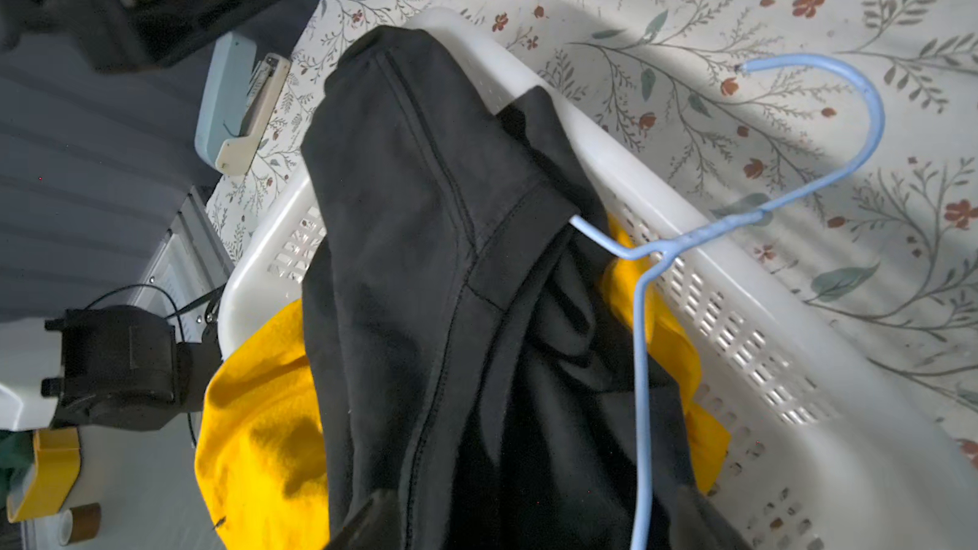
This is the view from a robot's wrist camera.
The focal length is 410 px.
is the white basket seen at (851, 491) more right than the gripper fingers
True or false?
true
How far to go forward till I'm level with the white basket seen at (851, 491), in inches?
It's 1.6 inches.
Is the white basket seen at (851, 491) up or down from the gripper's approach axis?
You'd move down.
